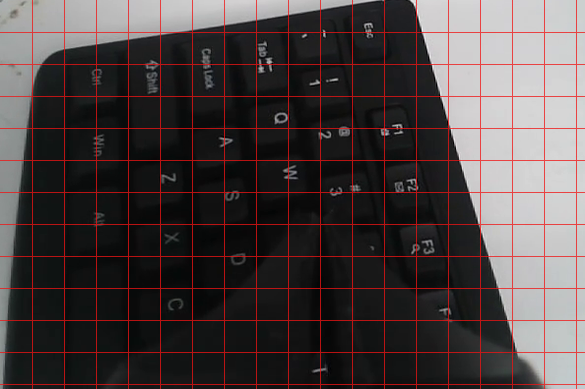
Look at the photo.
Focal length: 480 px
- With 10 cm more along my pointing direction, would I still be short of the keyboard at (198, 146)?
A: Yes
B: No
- B
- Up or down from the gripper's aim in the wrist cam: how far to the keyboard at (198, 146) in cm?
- up by 1.6 cm
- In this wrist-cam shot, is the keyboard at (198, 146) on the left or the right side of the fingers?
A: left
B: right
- A
